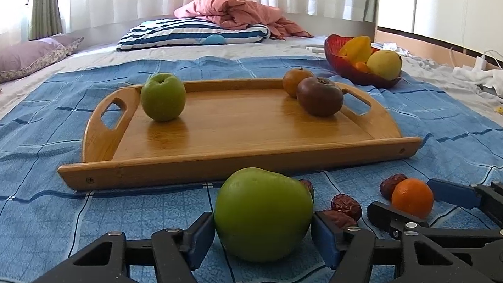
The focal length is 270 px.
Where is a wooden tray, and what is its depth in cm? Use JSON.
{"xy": [233, 125], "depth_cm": 31.5}
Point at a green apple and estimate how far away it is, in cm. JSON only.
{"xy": [262, 210], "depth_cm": 12.7}
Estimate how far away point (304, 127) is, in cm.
32.0
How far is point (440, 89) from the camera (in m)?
0.575
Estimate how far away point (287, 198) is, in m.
0.130
